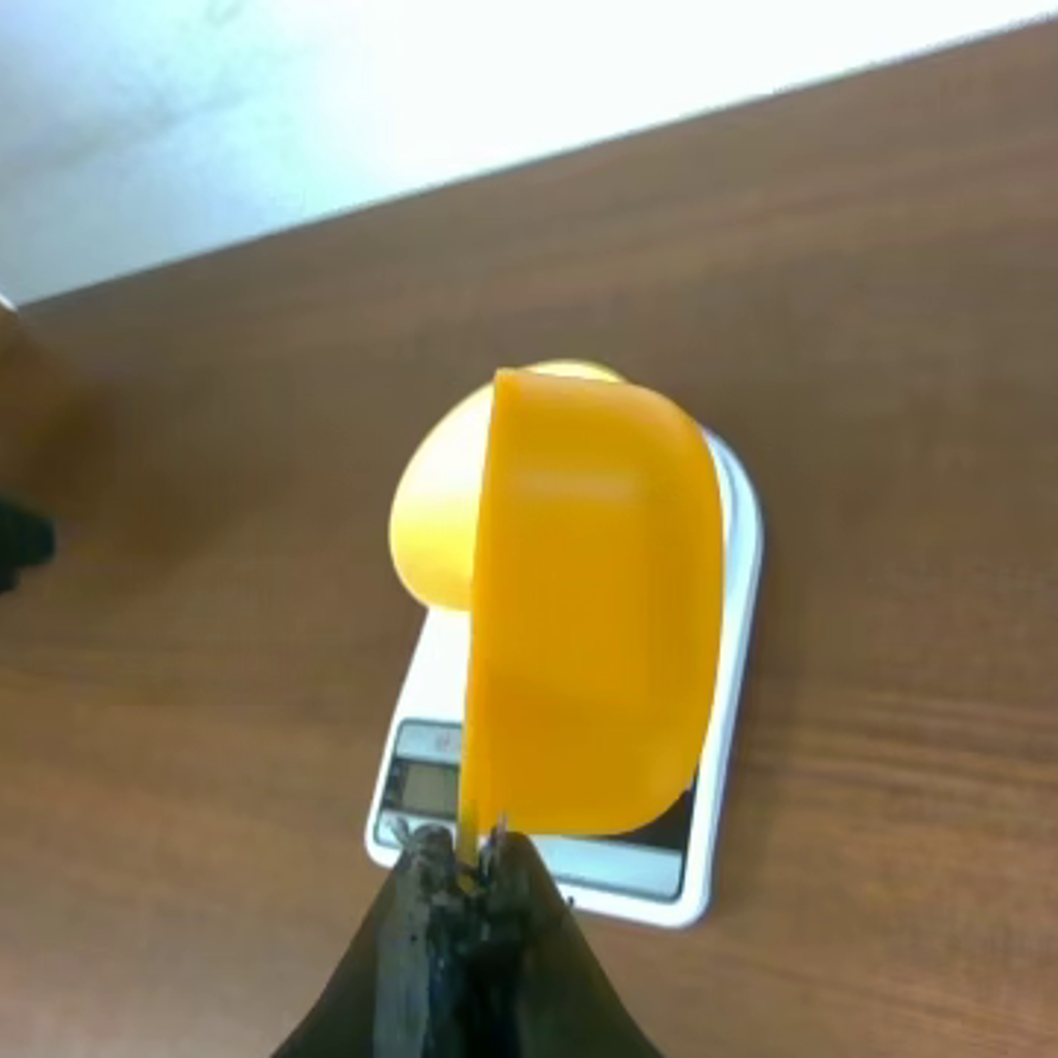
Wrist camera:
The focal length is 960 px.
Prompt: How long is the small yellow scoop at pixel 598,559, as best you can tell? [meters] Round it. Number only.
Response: 0.05

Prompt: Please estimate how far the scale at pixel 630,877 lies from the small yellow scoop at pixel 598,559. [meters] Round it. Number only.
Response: 0.28

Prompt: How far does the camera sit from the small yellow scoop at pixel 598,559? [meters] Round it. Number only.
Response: 0.10

